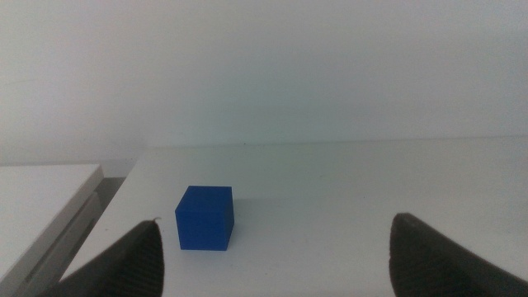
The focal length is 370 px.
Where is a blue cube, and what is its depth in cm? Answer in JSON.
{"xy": [205, 216], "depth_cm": 38.4}
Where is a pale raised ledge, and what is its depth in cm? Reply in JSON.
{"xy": [49, 207], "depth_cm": 49.1}
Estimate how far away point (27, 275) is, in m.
0.42
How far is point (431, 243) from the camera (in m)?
0.09
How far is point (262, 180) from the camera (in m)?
0.54
